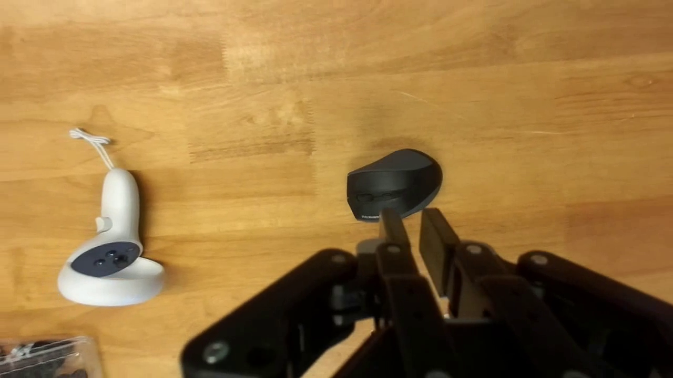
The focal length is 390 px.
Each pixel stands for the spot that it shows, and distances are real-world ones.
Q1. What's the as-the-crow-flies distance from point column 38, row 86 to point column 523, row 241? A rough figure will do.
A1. 550 millimetres

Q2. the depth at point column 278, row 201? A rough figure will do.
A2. 431 millimetres

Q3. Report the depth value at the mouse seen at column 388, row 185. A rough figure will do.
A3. 392 millimetres

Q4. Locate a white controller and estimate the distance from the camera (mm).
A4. column 120, row 199, 402 millimetres

